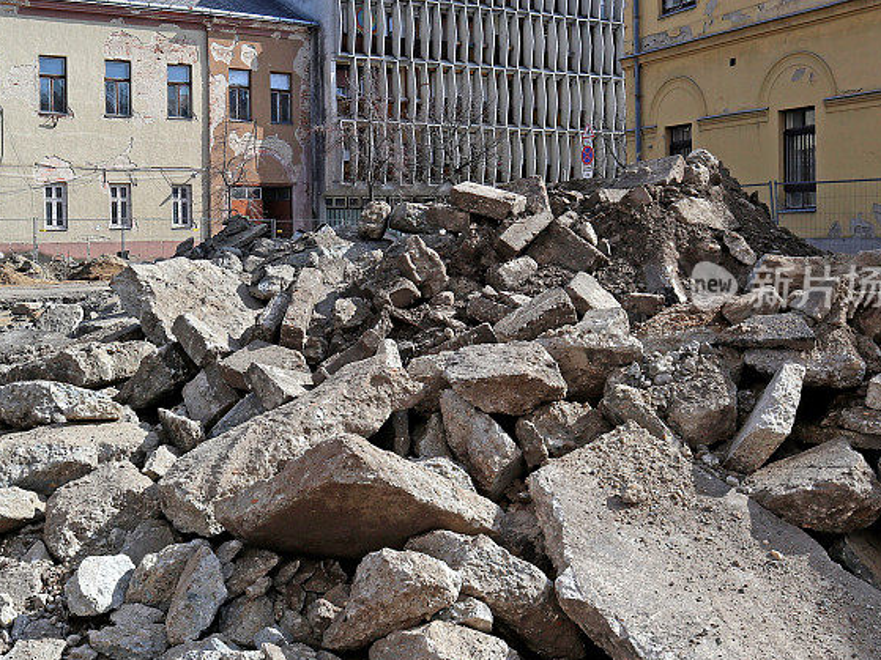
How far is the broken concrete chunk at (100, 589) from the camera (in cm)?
487.1
